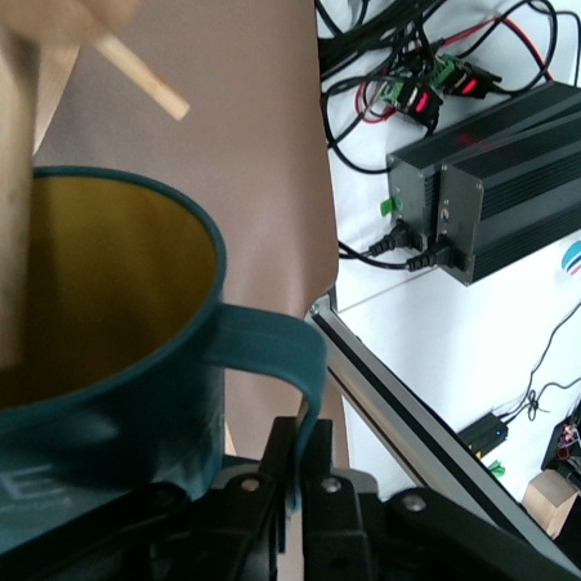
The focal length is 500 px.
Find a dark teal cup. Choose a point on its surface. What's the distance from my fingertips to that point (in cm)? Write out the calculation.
Where the fingertips would meet: at (302, 466), depth ≈ 16.4 cm
Dark teal cup: at (111, 407), depth ≈ 9.5 cm
Ahead = object depth − fingertip depth = 9.5 − 16.4 = -6.9 cm
Right of the fingertips ≈ -3.2 cm
Down from the fingertips ≈ -3.7 cm
Straight-line distance = √(ahead² + right² + down²) = √((-6.9)² + (-3.2)² + (-3.7)²) = 8.5 cm
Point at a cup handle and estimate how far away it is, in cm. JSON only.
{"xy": [276, 345], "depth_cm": 11.7}
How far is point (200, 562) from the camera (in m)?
0.085
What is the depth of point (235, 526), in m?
0.096
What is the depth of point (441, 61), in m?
0.477
